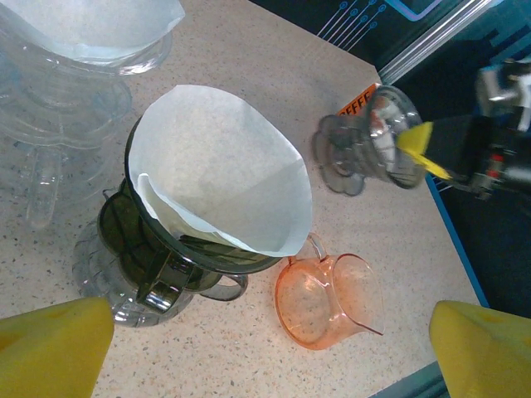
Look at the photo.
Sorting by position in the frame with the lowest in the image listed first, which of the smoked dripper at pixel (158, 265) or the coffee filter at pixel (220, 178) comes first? the smoked dripper
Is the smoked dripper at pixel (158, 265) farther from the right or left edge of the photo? right
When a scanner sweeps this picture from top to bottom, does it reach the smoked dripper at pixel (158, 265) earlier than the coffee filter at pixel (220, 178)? no
